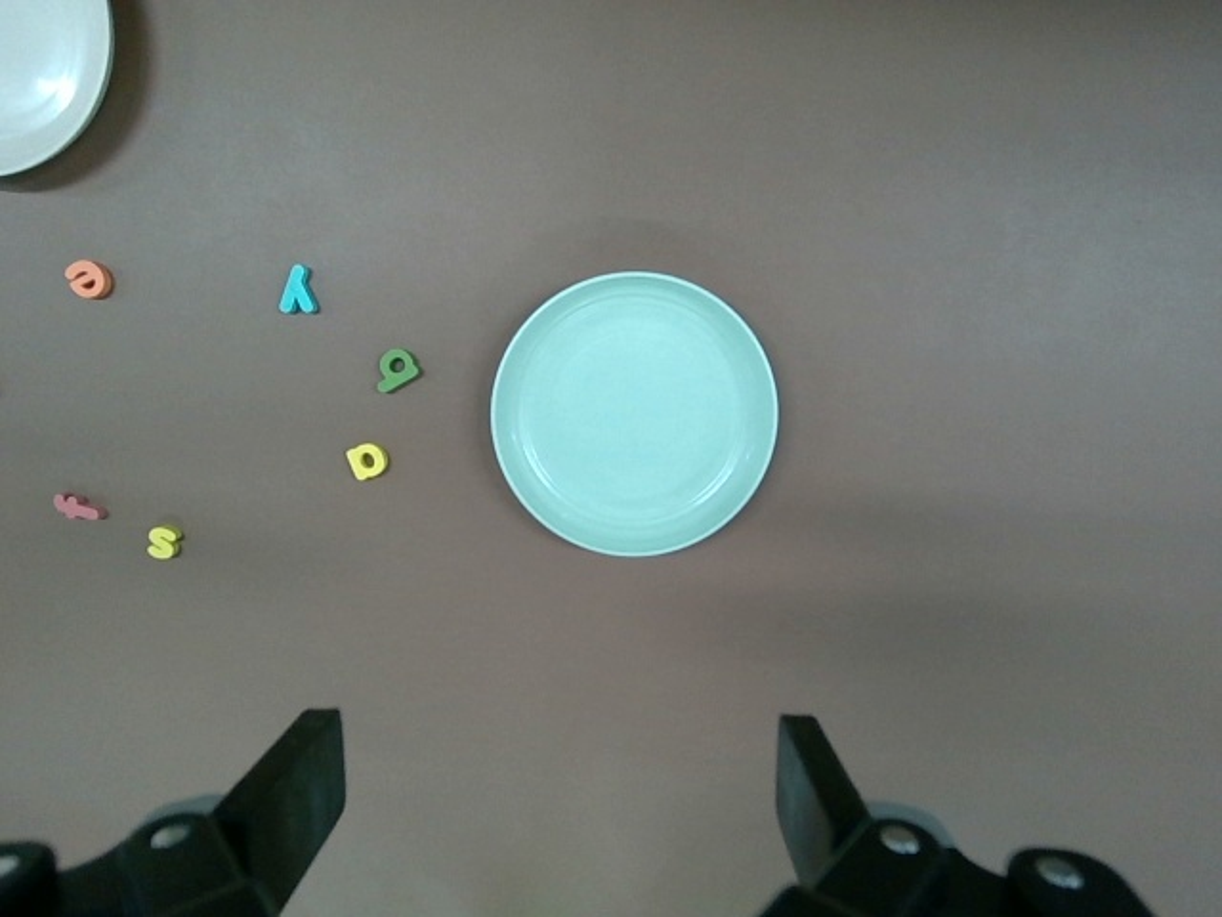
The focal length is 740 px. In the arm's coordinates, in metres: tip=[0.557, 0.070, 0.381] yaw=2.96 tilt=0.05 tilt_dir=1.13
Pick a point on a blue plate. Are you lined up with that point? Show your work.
Blue plate: pixel (634, 392)
Spot straight below the gripper: (602, 460)
Offset right in the image ≈ 0.024 m
Offset up in the image ≈ 0.048 m
Image right, in the arm's axes = (cos(yaw), sin(yaw)) = (cos(2.96), sin(2.96)) = (-0.984, 0.181)
Image up, in the arm's axes = (-sin(yaw), cos(yaw)) = (-0.181, -0.984)
Move = offset right · image right + offset up · image up = 0.024 · (-0.984, 0.181) + 0.048 · (-0.181, -0.984) = (-0.032, -0.043) m
Goal = tip + move = (0.557, 0.070) + (-0.032, -0.043) = (0.525, 0.027) m
Distance to move = √((-0.032)² + (-0.043)²) = 0.054 m
Lined up (within 0.02 m)? 0.054 ≥ 0.02, so no
